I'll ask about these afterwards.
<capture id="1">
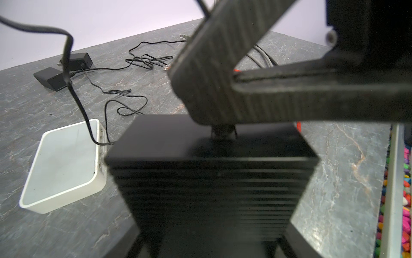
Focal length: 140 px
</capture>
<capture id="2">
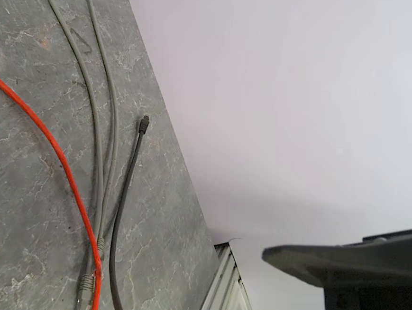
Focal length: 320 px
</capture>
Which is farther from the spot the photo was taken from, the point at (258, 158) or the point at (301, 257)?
The point at (258, 158)
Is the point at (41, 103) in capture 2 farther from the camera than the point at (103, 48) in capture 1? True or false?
False
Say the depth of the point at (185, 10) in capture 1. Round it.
About 25 inches
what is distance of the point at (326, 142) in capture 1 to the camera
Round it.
About 9 inches
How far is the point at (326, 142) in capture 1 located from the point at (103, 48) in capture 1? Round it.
About 23 inches
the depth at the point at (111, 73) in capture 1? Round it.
About 14 inches
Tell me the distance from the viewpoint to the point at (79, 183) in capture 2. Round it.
About 13 inches
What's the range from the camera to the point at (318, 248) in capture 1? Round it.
About 6 inches
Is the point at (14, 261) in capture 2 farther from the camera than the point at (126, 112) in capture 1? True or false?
False
